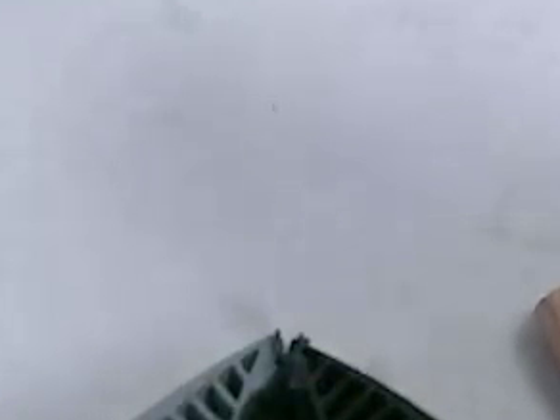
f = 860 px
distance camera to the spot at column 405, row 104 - 175 mm
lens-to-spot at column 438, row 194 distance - 167 mm
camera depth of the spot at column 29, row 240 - 167 mm
